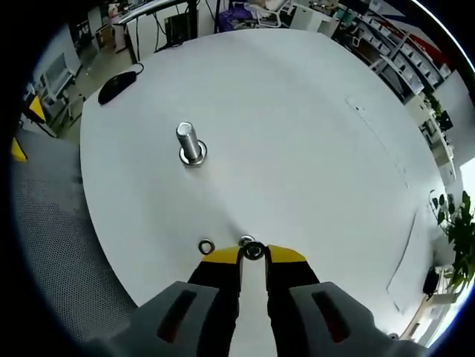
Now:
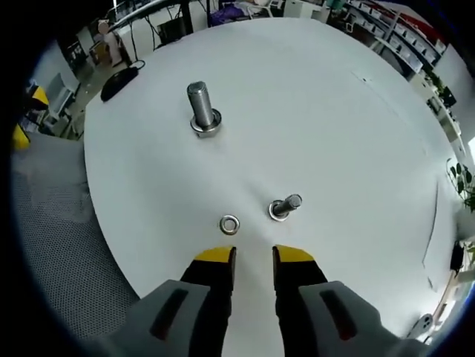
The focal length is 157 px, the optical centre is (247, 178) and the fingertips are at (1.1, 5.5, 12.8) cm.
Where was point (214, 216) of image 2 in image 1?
[195, 239]
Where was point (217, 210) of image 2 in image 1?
[197, 235]
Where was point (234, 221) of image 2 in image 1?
[211, 244]
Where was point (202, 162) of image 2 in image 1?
[187, 191]
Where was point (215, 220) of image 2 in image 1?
[195, 242]
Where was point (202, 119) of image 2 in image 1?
[189, 153]
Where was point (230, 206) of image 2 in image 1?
[208, 233]
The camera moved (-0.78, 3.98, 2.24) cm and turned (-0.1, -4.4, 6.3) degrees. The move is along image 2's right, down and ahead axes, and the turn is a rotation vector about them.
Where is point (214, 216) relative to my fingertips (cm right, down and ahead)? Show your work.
Same point in image 1: (195, 239)
Lens distortion: too large to triangulate
Depth by eye ≈ 14.7 cm
Right of the camera ≈ -3.2 cm
Down from the camera ≈ 3.7 cm
From the fingertips = (right, down, depth) − fingertips = (-3.2, 3.7, 14.7) − (1.1, 5.5, 12.8) = (-4.3, -1.8, 1.9) cm
Would closing now pinch that exact spot? no
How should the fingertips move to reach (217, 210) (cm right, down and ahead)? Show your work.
Same point in image 1: (197, 235)
Lens distortion: too large to triangulate
Depth by eye ≈ 14.9 cm
Right of the camera ≈ -2.9 cm
Down from the camera ≈ 3.2 cm
From the fingertips = (right, down, depth) − fingertips = (-2.9, 3.2, 14.9) − (1.1, 5.5, 12.8) = (-4.0, -2.3, 2.1) cm
Would closing now pinch that exact spot? no
